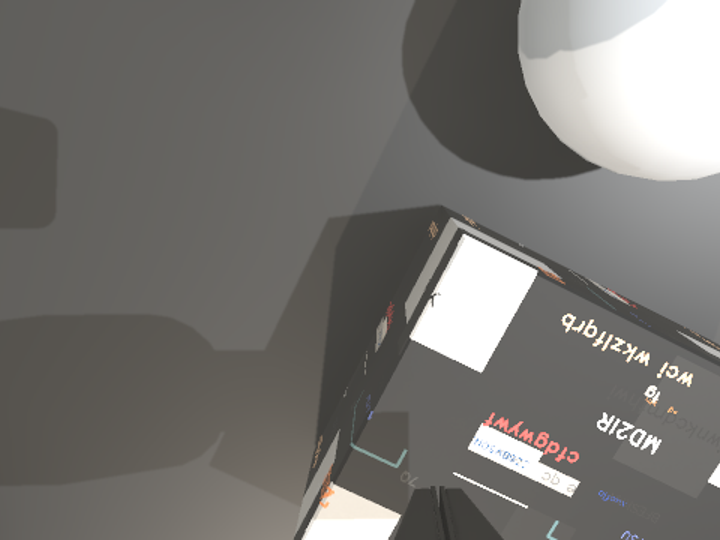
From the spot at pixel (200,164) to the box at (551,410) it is 113 millimetres.
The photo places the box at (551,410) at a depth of 134 millimetres.
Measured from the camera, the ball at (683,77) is 112 millimetres away.
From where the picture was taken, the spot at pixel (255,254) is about 185 millimetres away.
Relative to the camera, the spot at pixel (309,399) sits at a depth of 194 millimetres.
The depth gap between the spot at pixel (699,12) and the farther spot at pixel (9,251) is 81 millimetres.
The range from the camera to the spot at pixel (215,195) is 182 millimetres.
